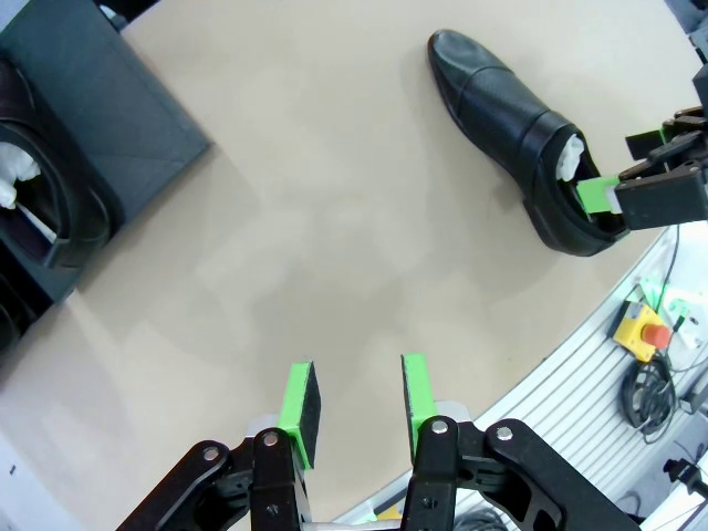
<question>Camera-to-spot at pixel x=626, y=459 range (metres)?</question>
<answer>0.618 metres.</answer>
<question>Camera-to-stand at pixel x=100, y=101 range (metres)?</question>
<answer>0.272 metres.</answer>
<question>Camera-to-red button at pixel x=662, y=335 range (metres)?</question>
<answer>0.486 metres.</answer>
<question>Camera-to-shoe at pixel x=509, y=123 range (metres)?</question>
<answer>0.333 metres.</answer>
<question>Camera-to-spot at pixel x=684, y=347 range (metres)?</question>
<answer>0.595 metres.</answer>
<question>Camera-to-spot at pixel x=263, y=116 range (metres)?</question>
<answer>0.371 metres.</answer>
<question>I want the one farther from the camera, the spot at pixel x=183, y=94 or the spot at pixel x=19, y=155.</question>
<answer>The spot at pixel x=183, y=94.</answer>
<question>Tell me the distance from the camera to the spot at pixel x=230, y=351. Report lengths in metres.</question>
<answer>0.388 metres.</answer>
